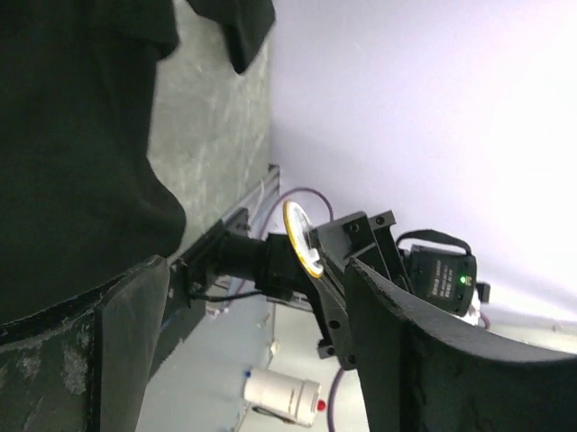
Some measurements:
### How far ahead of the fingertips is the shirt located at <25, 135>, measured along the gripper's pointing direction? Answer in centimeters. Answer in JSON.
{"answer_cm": 10.2}

